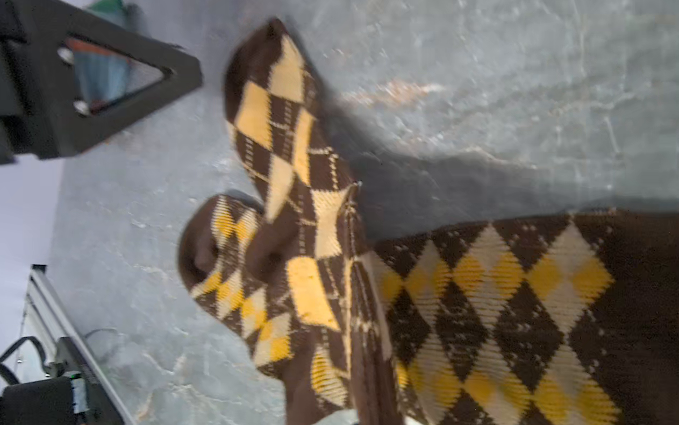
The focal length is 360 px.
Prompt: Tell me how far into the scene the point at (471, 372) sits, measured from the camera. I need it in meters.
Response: 0.136

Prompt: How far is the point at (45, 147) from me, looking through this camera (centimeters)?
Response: 17.4

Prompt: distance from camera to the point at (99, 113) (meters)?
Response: 0.188

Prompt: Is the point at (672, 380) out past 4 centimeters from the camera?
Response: Yes

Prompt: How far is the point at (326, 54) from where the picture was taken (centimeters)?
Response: 22.1

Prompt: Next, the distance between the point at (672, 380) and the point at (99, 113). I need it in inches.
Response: 9.8

